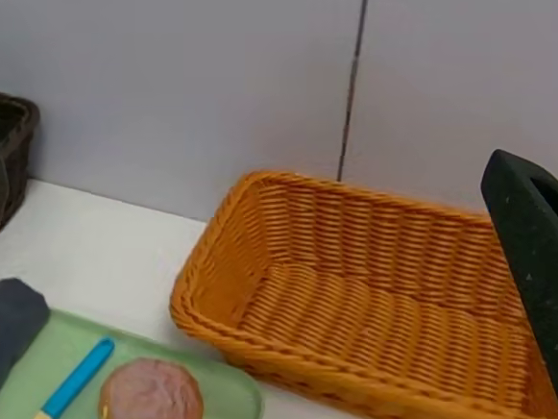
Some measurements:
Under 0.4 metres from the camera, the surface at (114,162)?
no
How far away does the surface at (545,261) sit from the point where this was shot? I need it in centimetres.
11.0 centimetres
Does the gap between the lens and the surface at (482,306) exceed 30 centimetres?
yes
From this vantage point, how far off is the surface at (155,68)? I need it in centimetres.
54.1 centimetres
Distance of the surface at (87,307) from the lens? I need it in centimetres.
54.7 centimetres
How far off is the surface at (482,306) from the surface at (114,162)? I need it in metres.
0.370 metres
